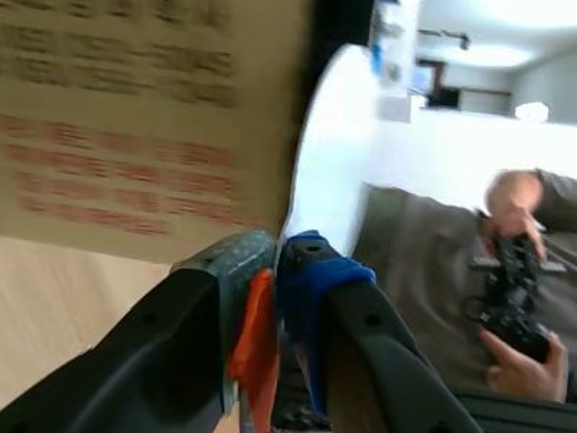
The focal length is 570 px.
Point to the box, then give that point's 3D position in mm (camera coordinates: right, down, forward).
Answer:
[94,54], at (-45, -38, 136)

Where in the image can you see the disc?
[331, 153]

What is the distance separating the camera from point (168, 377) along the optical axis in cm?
8.2

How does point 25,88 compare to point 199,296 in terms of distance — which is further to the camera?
point 25,88

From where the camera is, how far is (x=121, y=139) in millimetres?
149

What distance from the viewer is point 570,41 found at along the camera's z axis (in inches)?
93.43

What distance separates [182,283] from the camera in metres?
0.098

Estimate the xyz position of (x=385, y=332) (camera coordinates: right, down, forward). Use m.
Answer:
(0.015, 0.018, 0.084)

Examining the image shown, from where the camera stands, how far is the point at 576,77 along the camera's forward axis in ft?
7.728

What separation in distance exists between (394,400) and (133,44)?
0.101 metres

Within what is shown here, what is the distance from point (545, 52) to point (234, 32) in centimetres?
264.6

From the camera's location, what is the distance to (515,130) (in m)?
2.296

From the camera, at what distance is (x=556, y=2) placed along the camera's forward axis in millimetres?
2281

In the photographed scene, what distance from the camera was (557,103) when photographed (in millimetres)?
2395

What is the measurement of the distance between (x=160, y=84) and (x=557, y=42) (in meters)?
2.658

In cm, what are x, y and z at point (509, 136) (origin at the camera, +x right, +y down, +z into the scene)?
(92.6, -33.5, 230.6)

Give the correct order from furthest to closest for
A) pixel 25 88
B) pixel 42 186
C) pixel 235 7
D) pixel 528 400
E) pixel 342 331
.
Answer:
pixel 528 400 > pixel 42 186 > pixel 25 88 > pixel 235 7 > pixel 342 331

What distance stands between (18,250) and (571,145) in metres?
2.416

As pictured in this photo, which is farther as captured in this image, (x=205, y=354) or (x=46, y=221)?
(x=46, y=221)
